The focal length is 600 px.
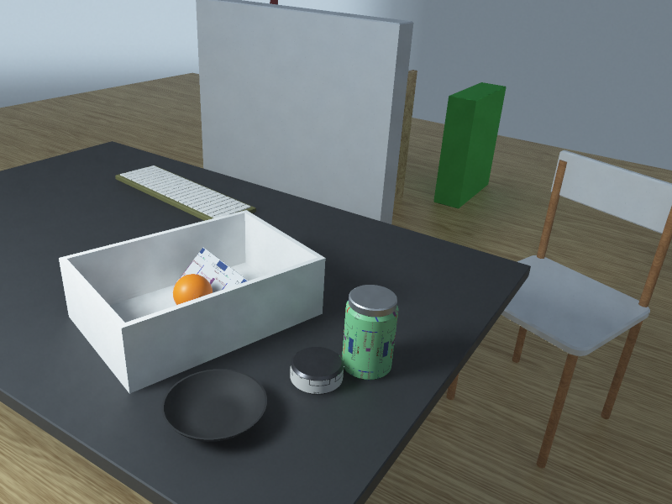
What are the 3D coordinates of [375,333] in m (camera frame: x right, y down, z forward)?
(0.060, 0.126, 0.924)

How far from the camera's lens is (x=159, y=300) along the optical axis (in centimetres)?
114.3

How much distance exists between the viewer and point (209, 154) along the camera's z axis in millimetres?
2590

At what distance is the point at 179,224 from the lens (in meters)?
1.453

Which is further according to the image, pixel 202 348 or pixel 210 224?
pixel 210 224

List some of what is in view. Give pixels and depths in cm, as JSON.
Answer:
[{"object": "bowl", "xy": [214, 405], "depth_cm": 89.4}, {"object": "can", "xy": [317, 370], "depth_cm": 93.0}, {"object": "keyboard", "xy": [183, 193], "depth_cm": 158.4}, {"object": "jar", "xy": [370, 332], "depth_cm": 92.3}]

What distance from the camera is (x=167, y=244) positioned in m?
1.150

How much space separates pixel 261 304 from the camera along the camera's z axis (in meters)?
1.023

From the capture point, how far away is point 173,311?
90.6 centimetres

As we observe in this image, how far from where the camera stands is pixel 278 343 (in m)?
1.045

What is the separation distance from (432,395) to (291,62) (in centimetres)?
158.6

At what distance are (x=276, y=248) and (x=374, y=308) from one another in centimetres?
33.8

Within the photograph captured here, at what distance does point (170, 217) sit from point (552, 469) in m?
1.378

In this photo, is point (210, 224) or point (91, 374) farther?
point (210, 224)

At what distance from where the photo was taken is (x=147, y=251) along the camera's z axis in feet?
3.694

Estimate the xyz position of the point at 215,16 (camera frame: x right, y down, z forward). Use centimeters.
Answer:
(-46.4, -90.8, 230.6)

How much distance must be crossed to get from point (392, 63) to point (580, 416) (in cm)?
137.5

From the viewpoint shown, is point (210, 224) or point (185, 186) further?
point (185, 186)
